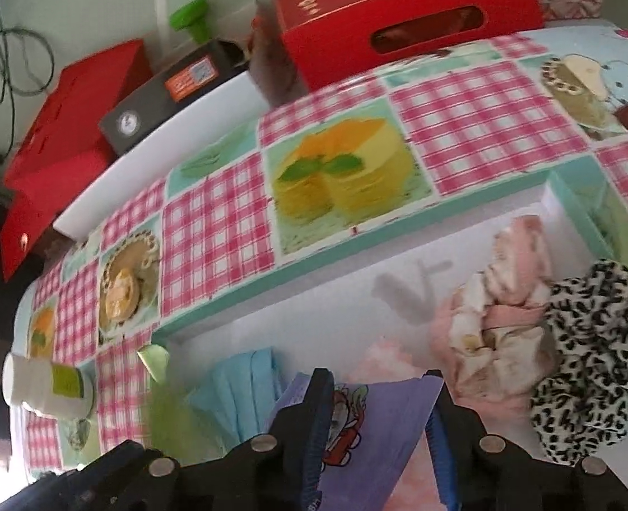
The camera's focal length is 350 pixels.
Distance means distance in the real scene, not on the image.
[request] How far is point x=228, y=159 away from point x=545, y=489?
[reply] 34 cm.
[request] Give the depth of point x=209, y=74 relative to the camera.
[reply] 35 cm.
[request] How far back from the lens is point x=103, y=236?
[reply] 38 cm.
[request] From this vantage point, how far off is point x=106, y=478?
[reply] 11 cm.
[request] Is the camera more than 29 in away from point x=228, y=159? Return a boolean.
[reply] False
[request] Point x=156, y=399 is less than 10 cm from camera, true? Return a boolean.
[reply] False
